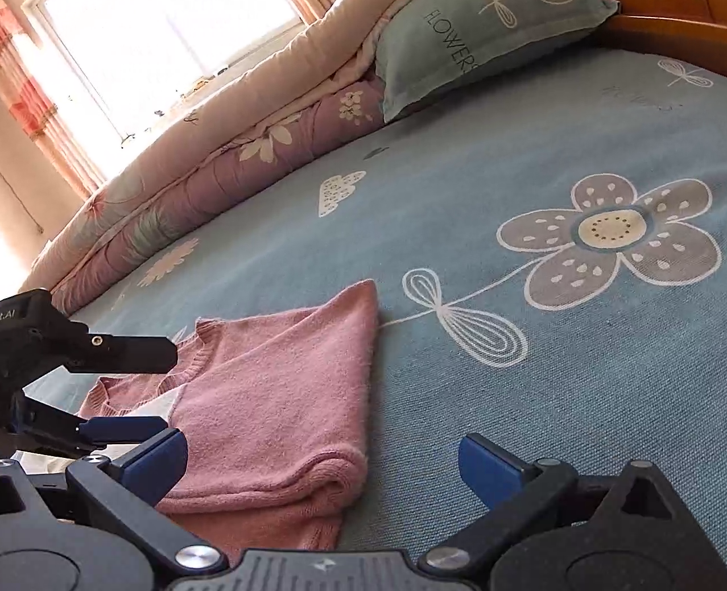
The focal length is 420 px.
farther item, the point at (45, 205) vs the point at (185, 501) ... point at (45, 205)
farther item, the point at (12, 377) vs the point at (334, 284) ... point at (334, 284)
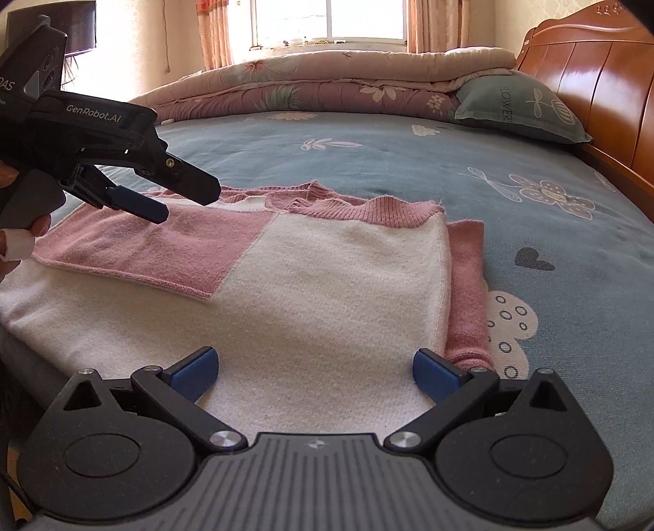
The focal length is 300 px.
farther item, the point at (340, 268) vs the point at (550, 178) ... point at (550, 178)
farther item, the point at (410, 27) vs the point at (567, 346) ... point at (410, 27)
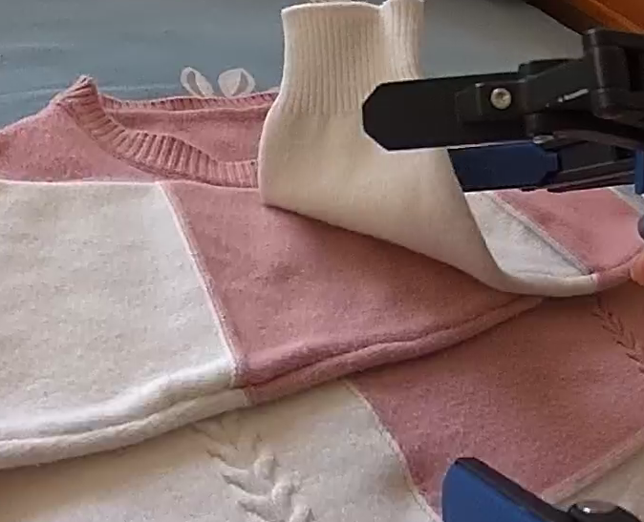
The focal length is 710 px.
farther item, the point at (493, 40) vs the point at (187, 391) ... point at (493, 40)
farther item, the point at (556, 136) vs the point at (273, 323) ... point at (273, 323)
